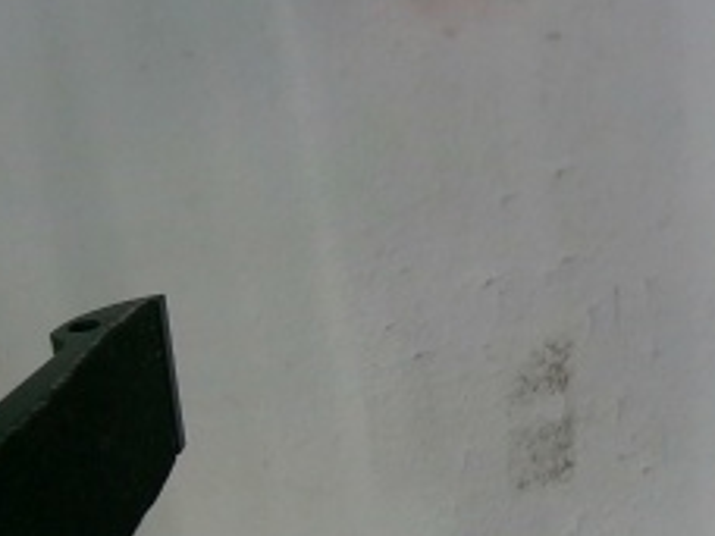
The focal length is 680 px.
measured depth of point <628, 493> = 232 millimeters.
lens-to-point <136, 123> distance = 221 millimeters.
point-to-point distance point <136, 123>–point <374, 233> = 81 millimeters.
point <540, 101> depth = 216 millimeters.
depth reading for point <180, 136> = 221 millimeters.
